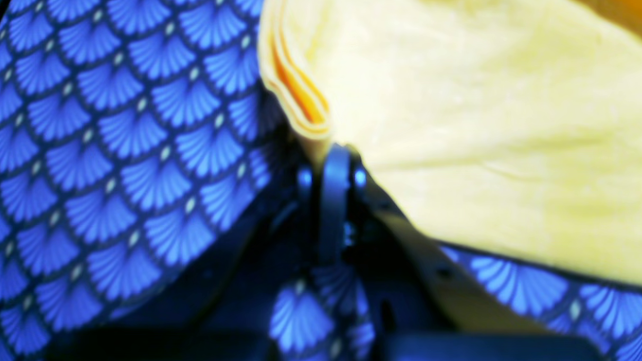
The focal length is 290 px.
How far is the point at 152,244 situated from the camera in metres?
0.124

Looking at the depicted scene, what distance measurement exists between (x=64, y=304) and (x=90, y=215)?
39 mm

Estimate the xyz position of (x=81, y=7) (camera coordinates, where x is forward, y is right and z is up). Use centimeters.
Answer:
(15.0, -12.6, 9.1)

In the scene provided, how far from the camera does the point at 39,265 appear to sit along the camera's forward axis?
12.8cm

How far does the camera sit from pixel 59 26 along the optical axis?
149 mm

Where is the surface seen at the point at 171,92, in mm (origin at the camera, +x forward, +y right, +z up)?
(137, -71, 42)

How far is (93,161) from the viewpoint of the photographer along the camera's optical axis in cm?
13.5

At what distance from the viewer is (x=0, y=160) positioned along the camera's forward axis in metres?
0.138

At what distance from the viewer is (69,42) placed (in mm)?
148

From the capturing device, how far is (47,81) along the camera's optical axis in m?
0.145

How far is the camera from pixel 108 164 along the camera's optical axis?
0.134 m

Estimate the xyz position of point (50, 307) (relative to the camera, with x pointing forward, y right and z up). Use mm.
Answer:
(124, -119, -55)

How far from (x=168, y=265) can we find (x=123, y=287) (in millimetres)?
22

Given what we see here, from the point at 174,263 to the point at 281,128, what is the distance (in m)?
0.074

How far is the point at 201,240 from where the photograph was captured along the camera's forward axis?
12.3 cm
